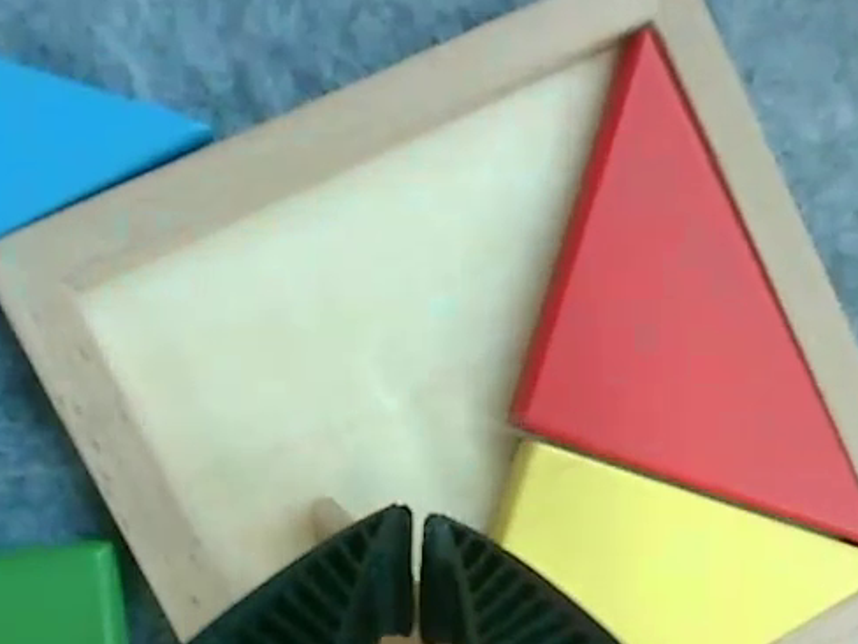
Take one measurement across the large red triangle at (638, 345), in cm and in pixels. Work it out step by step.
Real span ~ 4.7 cm
Endpoints: (516, 401), (769, 286)
Span in pixels = sqrt((769 - 516)**2 + (401 - 286)**2) = 278 px
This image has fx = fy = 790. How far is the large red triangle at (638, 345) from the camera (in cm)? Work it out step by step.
Depth = focal length * real span / span in pixels = 790 * 4.7 / 278 = 13.4 cm
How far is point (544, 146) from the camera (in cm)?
13.1
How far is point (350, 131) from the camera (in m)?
0.120
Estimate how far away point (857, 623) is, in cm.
13.6
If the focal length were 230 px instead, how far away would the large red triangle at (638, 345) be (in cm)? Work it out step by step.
Depth = focal length * real span / span in pixels = 230 * 4.7 / 278 = 3.9 cm
